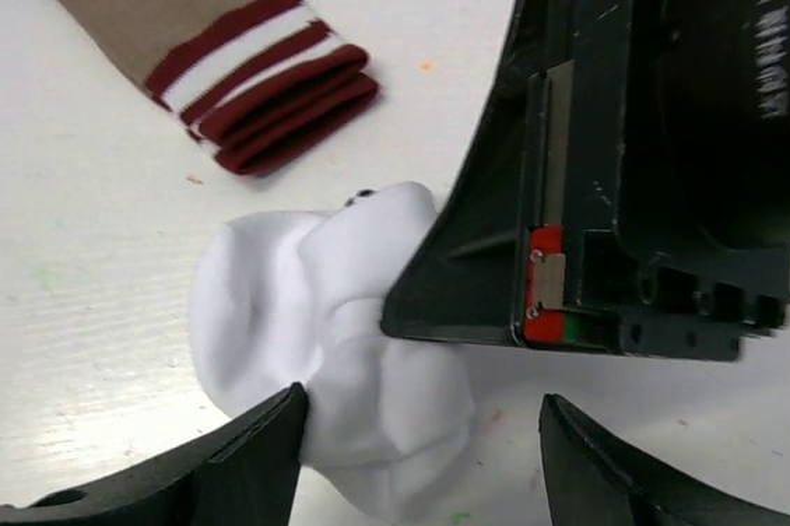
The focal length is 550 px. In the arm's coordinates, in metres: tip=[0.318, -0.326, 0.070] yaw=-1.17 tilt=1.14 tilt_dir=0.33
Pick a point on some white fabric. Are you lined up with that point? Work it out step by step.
White fabric: at (290, 286)
Spot straight below the gripper: (417, 411)
Offset right in the image ≈ -0.044 m
Offset up in the image ≈ 0.043 m
Image right, in the arm's axes = (cos(yaw), sin(yaw)) = (cos(-1.17), sin(-1.17)) = (0.390, -0.921)
Image up, in the arm's axes = (-sin(yaw), cos(yaw)) = (0.921, 0.390)
Move = offset right × image right + offset up × image up = -0.044 × (0.390, -0.921) + 0.043 × (0.921, 0.390) = (0.022, 0.057) m
New position = tip + move = (0.318, -0.326) + (0.022, 0.057) = (0.340, -0.269) m
Distance to move = √(0.022² + 0.057²) = 0.061 m
Lined up (within 0.02 m)? 0.061 ≥ 0.02, so no
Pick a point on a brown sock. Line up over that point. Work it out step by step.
Brown sock: at (256, 76)
Spot straight below the gripper: (417, 411)
Offset right in the image ≈ -0.066 m
Offset up in the image ≈ 0.137 m
Image right, in the arm's axes = (cos(yaw), sin(yaw)) = (cos(-1.17), sin(-1.17)) = (0.390, -0.921)
Image up, in the arm's axes = (-sin(yaw), cos(yaw)) = (0.921, 0.390)
Move = offset right × image right + offset up × image up = -0.066 × (0.390, -0.921) + 0.137 × (0.921, 0.390) = (0.100, 0.114) m
New position = tip + move = (0.318, -0.326) + (0.100, 0.114) = (0.418, -0.212) m
Distance to move = √(0.100² + 0.114²) = 0.152 m
Already lined up (within 0.02 m)? 0.152 ≥ 0.02, so no
